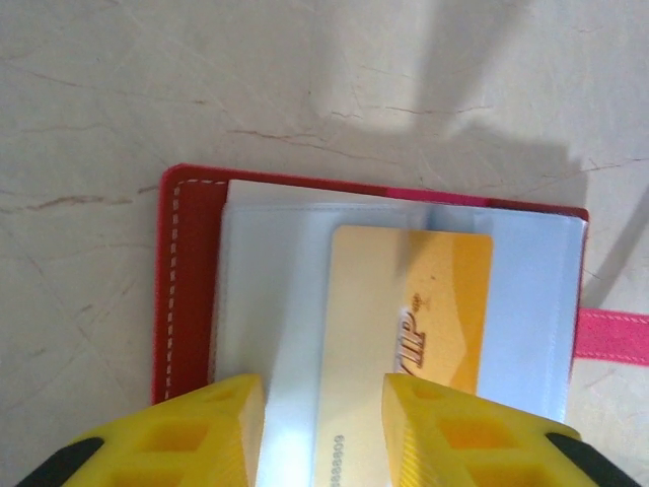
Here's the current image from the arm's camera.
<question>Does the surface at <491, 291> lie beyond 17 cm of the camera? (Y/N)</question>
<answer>N</answer>
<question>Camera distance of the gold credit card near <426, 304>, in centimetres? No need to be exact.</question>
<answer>The camera is 11 cm from the gold credit card near <426, 304>.</answer>
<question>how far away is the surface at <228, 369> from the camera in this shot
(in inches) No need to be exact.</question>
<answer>About 4 in from the camera.</answer>
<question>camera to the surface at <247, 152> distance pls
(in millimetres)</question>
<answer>It's about 94 mm away.</answer>
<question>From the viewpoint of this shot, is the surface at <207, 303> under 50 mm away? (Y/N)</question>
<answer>N</answer>
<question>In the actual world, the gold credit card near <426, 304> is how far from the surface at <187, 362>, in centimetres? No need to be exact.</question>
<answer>Around 7 cm.</answer>
